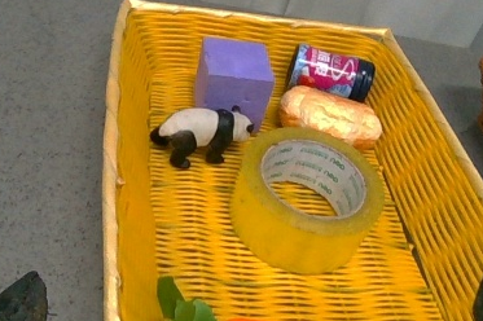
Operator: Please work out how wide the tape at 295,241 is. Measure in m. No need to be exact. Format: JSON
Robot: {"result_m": 0.11}
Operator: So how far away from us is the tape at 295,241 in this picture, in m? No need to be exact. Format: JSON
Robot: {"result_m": 0.36}
